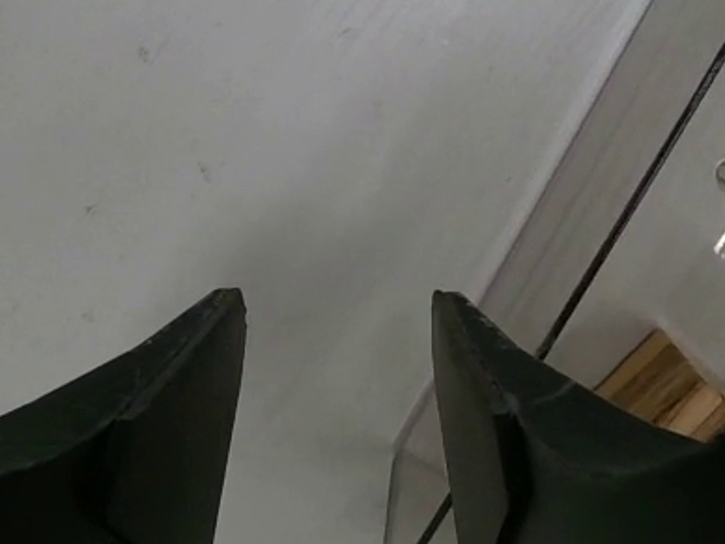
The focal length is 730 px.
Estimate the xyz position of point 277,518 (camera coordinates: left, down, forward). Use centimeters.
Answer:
(2.5, 7.3, 22.2)

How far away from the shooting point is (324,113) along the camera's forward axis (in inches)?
7.19

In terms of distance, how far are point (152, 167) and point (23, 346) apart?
0.068 m

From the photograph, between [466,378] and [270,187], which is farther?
[270,187]

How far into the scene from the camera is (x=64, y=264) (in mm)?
202

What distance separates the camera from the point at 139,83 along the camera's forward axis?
7.27 inches

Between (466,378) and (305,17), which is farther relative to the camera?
(305,17)

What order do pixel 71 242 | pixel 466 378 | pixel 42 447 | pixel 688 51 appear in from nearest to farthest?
pixel 42 447, pixel 466 378, pixel 688 51, pixel 71 242

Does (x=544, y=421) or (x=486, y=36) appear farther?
(x=486, y=36)

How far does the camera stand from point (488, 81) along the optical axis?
0.578 feet

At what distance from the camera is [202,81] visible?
183 mm

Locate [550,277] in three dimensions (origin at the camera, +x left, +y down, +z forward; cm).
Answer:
(-4.9, 0.1, 19.0)

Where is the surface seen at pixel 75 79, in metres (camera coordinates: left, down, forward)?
(0.074, -0.050, 0.186)

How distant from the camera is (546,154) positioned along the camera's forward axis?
18.1 centimetres

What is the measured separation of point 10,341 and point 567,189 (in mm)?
161

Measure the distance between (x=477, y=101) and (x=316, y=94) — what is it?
0.131 feet

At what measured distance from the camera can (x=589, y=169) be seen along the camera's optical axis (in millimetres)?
181

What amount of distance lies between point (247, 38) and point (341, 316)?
7.7cm

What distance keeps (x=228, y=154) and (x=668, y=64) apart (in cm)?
11.1

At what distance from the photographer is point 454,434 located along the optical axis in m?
0.118

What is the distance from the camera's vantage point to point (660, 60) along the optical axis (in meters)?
0.171

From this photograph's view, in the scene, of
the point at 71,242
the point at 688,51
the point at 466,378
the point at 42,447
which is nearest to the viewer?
the point at 42,447
